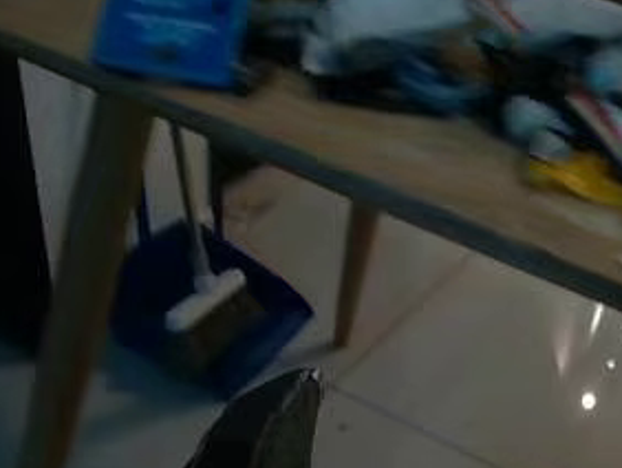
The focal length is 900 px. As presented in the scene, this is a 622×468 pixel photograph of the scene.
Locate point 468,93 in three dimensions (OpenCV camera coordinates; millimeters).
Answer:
(87, -78, 492)

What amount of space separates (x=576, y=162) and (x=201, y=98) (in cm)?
20.0

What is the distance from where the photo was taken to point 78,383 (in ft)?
2.825

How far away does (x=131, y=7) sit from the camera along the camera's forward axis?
513 mm

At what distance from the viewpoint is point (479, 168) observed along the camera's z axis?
0.434 metres

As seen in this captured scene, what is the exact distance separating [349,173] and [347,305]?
959 mm

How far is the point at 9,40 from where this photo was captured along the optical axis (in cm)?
55.1

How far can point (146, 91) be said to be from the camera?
497 mm

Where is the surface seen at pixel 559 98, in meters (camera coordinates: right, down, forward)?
(0.130, -0.071, 0.458)

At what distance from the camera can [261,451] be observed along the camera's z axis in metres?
0.089

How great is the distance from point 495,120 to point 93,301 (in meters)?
0.452

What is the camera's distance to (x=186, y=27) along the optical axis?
0.505 meters

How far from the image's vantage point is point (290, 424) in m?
0.098

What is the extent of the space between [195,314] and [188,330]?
0.087 ft

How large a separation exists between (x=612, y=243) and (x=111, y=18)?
0.979 feet

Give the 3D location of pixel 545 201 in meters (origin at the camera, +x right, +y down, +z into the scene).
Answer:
(0.109, -0.015, 0.408)

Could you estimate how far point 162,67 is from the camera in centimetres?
49.9
